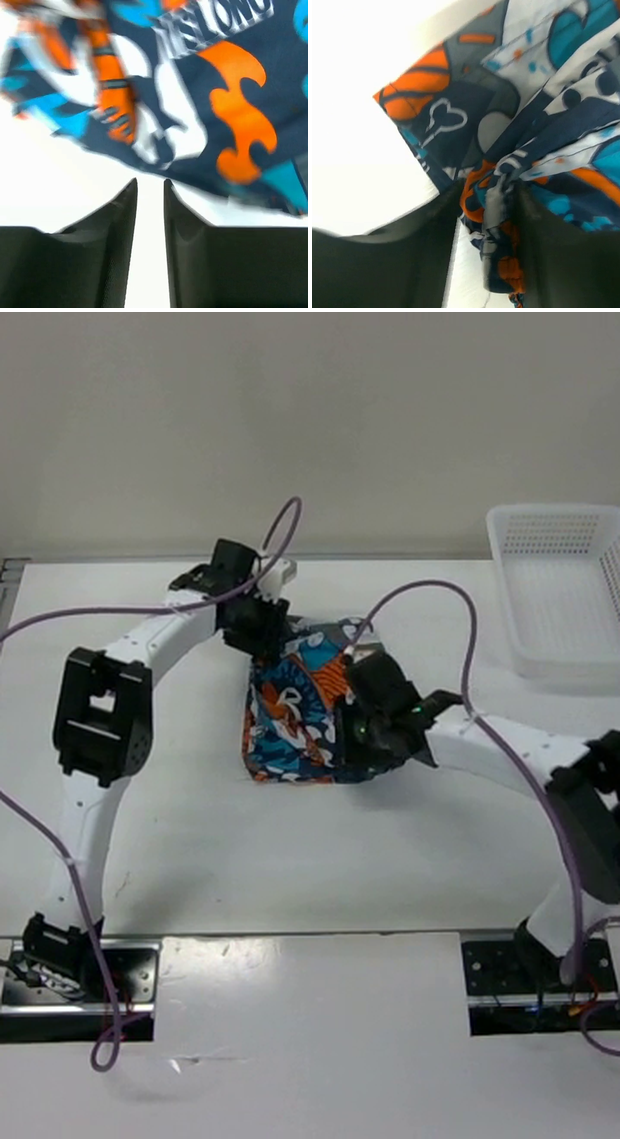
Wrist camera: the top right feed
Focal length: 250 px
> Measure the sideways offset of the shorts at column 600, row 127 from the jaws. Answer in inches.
right: 2.4
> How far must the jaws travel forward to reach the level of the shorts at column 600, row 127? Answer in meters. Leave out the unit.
0.017
